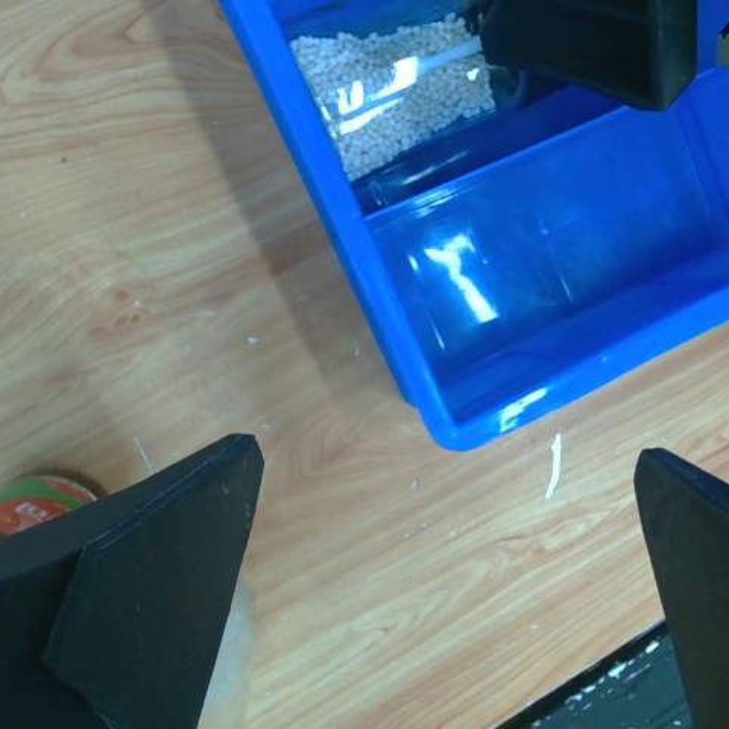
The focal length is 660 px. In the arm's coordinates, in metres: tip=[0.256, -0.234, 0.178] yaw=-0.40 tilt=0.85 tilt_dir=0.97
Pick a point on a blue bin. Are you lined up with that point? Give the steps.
Blue bin: at (612, 224)
Spot straight below the gripper: (370, 394)
Error right in the picture ≈ 0.119 m
Error up in the picture ≈ 0.085 m
Picture right, in the arm's axes = (cos(yaw), sin(yaw)) = (cos(-0.40), sin(-0.40)) = (0.921, -0.389)
Picture up, in the arm's axes = (-sin(yaw), cos(yaw)) = (0.389, 0.921)
Move = error right * picture right + error up * picture up = 0.119 * (0.921, -0.389) + 0.085 * (0.389, 0.921) = (0.143, 0.032) m
Target = tip + move = (0.256, -0.234) + (0.143, 0.032) = (0.399, -0.202) m
Distance to move = sqrt(0.143^2 + 0.032^2) = 0.147 m
Lined up (within 0.02 m)? 0.147 >= 0.02, so no
